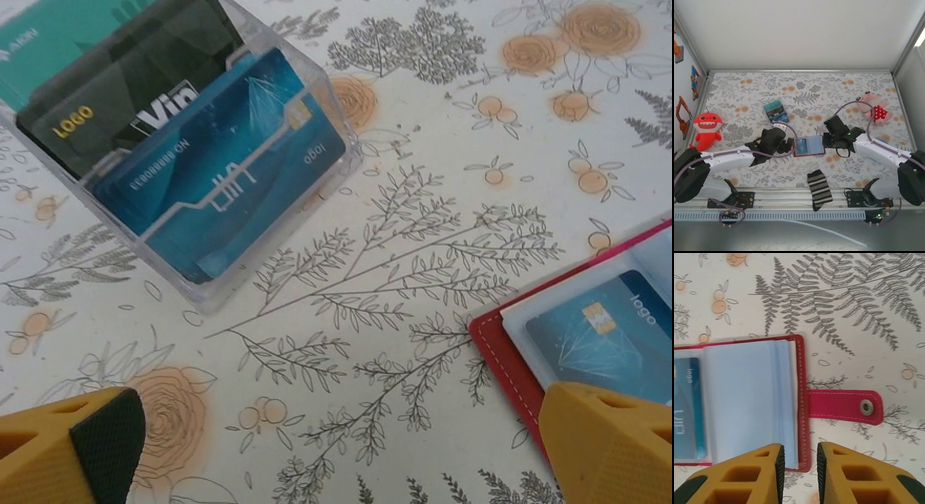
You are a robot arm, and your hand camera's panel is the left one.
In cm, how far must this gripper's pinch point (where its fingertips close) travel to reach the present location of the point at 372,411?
7.1

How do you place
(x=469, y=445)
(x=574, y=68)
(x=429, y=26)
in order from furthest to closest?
1. (x=429, y=26)
2. (x=574, y=68)
3. (x=469, y=445)

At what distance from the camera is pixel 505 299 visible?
6.68 inches

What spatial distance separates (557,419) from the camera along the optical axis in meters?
0.087

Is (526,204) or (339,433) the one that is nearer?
(339,433)

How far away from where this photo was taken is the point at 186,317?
18.1cm

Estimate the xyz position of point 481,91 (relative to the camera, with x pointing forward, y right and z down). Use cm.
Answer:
(21.3, 7.8, -8.4)

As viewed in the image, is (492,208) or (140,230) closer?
(140,230)

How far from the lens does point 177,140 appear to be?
0.159m

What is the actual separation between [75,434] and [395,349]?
0.118m

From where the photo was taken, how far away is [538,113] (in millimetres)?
204

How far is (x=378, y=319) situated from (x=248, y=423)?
0.066 meters

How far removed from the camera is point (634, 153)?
0.189 meters

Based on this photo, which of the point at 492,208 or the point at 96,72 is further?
the point at 492,208

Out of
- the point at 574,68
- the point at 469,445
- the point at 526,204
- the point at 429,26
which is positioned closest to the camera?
the point at 469,445

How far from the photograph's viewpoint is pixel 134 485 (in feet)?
0.514

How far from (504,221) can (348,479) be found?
0.124 meters

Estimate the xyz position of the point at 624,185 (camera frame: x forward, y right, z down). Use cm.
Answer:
(18.4, 13.1, -3.0)

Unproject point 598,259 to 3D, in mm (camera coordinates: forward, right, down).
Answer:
(170, 110, 3)

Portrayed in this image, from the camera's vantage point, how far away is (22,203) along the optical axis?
0.713 ft

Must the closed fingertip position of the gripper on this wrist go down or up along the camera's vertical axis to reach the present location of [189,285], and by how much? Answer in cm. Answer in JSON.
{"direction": "up", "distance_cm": 2.1}

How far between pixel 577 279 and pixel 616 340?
26 mm

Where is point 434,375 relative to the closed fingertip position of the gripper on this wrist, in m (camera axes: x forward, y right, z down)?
(0.067, 0.038, 0.013)

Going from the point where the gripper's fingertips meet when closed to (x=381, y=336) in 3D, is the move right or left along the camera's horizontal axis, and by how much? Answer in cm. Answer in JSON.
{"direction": "right", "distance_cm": 1.9}

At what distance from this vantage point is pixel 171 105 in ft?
0.564

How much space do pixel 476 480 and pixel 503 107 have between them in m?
0.170

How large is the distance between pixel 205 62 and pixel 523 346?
0.562 feet
